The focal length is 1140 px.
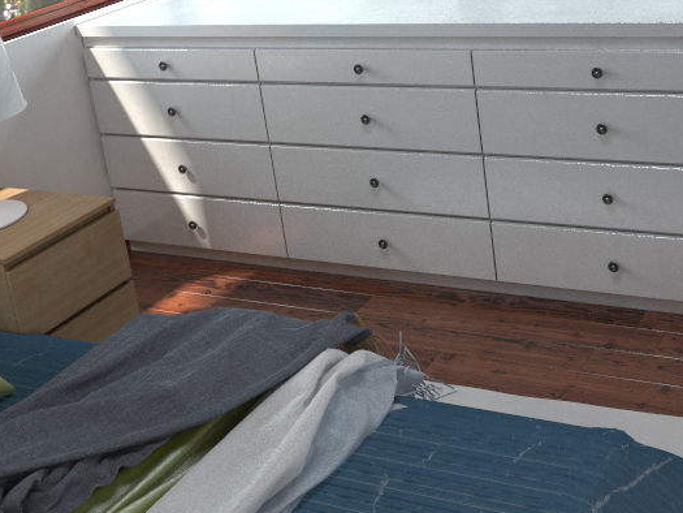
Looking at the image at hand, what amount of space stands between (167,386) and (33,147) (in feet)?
5.79

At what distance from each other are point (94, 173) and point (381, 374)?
1.98 metres

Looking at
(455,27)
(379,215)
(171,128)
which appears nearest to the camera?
(455,27)

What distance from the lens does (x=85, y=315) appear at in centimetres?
333

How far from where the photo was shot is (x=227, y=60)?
3.73m

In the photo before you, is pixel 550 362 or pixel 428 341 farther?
pixel 428 341

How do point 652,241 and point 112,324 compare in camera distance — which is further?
point 112,324

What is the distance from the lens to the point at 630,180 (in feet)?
10.4

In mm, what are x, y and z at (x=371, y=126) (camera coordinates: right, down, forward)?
(93, -404, 3542)

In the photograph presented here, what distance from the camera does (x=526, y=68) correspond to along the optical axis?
3.18 meters

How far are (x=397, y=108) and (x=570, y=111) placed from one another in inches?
22.2

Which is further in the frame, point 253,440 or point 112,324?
point 112,324

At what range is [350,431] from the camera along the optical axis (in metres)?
2.38

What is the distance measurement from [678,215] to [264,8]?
1573mm

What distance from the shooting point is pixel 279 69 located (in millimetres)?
3633

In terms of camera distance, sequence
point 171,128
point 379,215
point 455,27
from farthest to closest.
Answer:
point 171,128
point 379,215
point 455,27

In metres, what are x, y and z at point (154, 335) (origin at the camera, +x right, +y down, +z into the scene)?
(-0.42, 0.17, 2.68)

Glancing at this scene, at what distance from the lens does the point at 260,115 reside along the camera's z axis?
3751 millimetres

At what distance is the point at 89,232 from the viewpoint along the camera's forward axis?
3.31 metres

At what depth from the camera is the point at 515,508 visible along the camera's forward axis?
7.05 feet

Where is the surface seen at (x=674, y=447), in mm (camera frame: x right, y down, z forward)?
(777, 439, 2707)

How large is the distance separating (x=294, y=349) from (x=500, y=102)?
1100 millimetres

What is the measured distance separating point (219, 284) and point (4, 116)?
1.08 m
